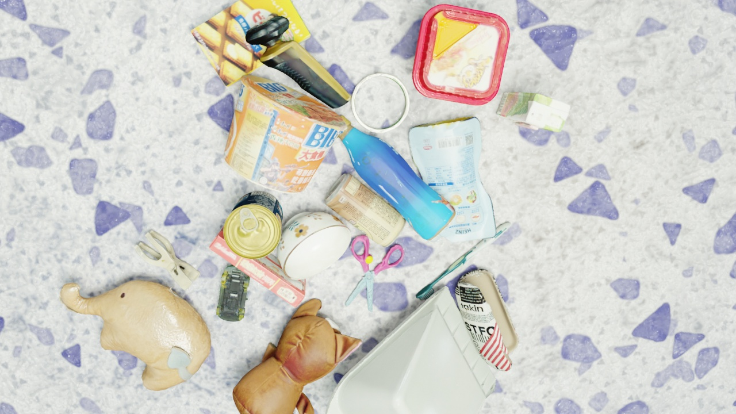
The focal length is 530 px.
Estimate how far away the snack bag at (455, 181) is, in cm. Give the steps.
Edge pixels: (442, 121), (461, 241)
Physical size across the view ≈ 18.4 cm
Size in pixels = √((461 - 442)² + (241 - 121)²) = 121 px
Depth = focal length · physical size / size in pixels = 530 · 18.4 / 121 = 80.6 cm
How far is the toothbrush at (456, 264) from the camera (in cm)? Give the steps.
Edge pixels: (418, 299), (509, 221)
Physical size across the view ≈ 19.1 cm
Size in pixels = √((509 - 418)² + (299 - 221)²) = 120 px
Depth = focal length · physical size / size in pixels = 530 · 19.1 / 120 = 84.4 cm
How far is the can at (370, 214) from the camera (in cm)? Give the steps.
Edge pixels: (333, 185), (398, 236)
Physical size across the view ≈ 12.3 cm
Size in pixels = √((398 - 333)² + (236 - 185)²) = 83 px
Depth = focal length · physical size / size in pixels = 530 · 12.3 / 83 = 78.5 cm
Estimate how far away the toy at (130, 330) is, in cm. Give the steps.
Edge pixels: (70, 283), (181, 383)
Physical size across the view ≈ 22.1 cm
Size in pixels = √((181 - 70)² + (383 - 283)²) = 149 px
Depth = focal length · physical size / size in pixels = 530 · 22.1 / 149 = 78.6 cm
